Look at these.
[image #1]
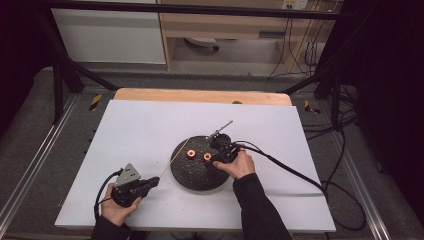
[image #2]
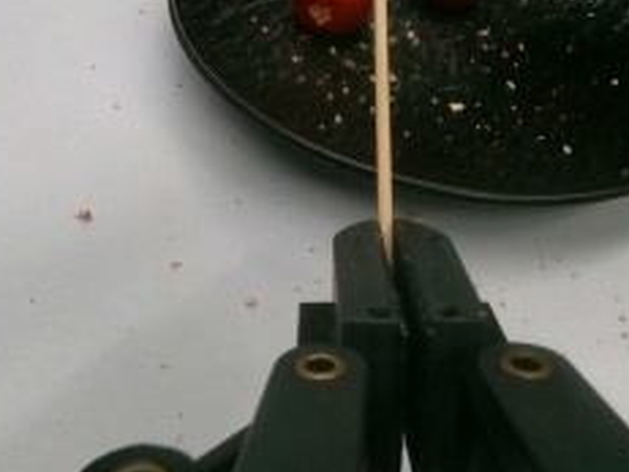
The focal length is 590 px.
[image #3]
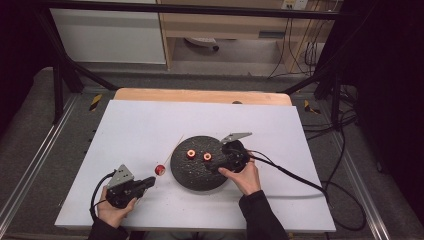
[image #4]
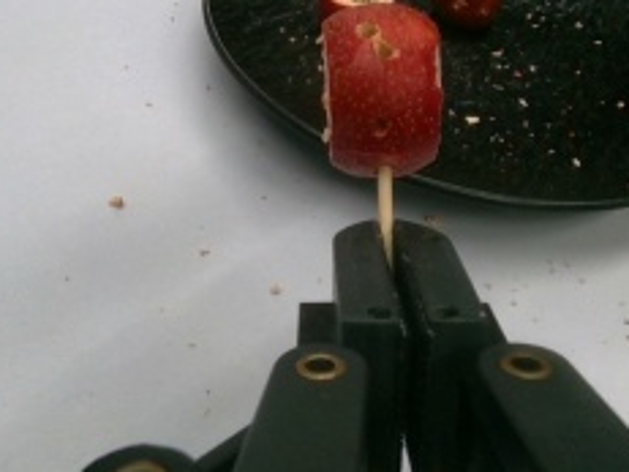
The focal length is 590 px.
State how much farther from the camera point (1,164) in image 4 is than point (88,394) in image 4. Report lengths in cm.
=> 4.4cm
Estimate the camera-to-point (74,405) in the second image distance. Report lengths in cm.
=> 13.9cm
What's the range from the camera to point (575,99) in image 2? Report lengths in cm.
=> 20.6cm
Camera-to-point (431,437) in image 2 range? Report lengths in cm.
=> 7.8cm
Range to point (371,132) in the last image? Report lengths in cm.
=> 8.9cm
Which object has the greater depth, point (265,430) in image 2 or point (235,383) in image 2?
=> point (235,383) in image 2
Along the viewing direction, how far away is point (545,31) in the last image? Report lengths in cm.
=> 26.0cm
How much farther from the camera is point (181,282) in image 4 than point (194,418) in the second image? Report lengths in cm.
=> 2.6cm
